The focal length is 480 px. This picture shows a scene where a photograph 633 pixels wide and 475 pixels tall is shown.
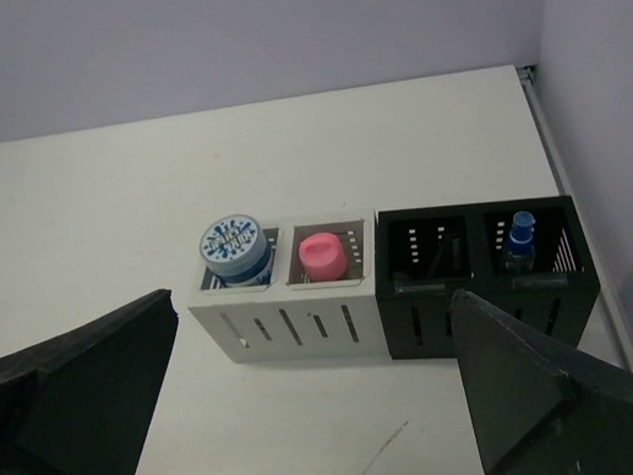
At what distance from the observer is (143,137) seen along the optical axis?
3.038ft

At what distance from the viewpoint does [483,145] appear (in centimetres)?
70.8

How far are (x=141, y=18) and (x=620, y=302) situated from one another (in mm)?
835

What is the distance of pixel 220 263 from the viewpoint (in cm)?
45.6

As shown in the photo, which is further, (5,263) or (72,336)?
(5,263)

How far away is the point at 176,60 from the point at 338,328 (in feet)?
2.072

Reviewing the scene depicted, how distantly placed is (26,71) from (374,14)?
0.660m

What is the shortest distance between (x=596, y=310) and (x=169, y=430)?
1.627 feet

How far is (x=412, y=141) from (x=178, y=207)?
1.262 ft

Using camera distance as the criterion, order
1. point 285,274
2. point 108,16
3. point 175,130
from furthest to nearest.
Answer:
point 175,130
point 108,16
point 285,274

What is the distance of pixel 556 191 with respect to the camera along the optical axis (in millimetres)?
621

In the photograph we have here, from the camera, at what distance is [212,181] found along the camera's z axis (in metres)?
0.796

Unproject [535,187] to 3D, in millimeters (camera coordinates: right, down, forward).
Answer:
(295, -67, 635)

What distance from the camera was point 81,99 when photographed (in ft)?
3.154

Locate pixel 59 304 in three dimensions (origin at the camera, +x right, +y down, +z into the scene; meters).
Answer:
(-0.369, 0.096, 0.695)

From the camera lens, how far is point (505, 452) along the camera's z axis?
10.1 cm

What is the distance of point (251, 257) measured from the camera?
18.07 inches

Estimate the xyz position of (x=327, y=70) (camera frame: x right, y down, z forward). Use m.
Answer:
(0.020, -0.304, 0.874)

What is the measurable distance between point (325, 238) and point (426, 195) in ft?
0.872

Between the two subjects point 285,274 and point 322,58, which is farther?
point 322,58

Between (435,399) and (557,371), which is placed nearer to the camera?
(557,371)

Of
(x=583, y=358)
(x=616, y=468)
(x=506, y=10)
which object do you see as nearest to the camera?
(x=616, y=468)

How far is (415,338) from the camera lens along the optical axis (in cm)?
48.6
